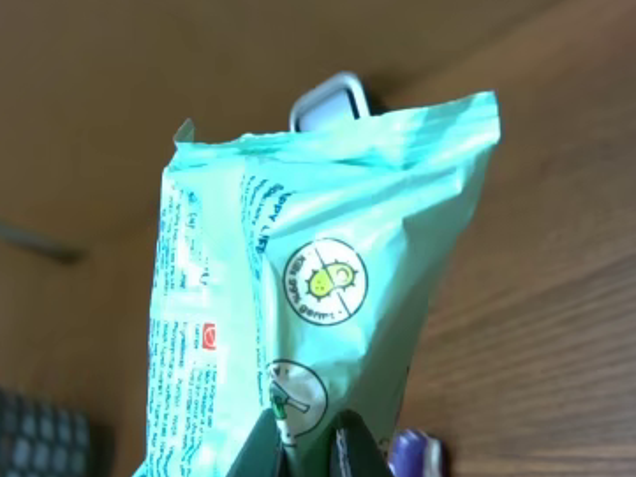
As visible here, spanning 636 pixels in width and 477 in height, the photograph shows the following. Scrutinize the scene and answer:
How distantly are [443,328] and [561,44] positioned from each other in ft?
0.865

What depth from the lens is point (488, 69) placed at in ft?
1.758

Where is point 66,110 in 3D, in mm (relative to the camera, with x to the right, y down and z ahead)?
(-308, -157, 690)

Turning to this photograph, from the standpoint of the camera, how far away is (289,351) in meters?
0.097

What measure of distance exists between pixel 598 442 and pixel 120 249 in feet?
2.500

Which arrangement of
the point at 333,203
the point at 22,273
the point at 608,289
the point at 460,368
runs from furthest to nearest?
the point at 22,273
the point at 460,368
the point at 608,289
the point at 333,203

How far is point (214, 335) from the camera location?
0.137m

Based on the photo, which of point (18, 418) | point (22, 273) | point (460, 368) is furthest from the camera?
point (22, 273)

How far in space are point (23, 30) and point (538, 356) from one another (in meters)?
0.573

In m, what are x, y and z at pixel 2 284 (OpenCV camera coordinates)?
(-0.589, 0.085, 1.053)

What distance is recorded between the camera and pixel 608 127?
1.415ft

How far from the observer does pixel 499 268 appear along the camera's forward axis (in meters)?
0.448

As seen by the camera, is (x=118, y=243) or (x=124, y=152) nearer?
(x=124, y=152)

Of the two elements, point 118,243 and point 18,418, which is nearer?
point 18,418

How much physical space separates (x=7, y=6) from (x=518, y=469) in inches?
23.79

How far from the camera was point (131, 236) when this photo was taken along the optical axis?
91.6cm

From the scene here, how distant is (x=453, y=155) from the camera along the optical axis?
107 millimetres

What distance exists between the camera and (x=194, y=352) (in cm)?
13.9

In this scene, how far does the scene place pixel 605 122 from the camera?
434mm

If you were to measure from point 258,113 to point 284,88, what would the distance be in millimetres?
55

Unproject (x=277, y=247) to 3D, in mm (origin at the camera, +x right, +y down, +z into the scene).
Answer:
(-8, 2, 106)

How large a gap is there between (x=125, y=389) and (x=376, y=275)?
28.59 inches

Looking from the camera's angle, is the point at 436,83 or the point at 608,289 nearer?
the point at 608,289
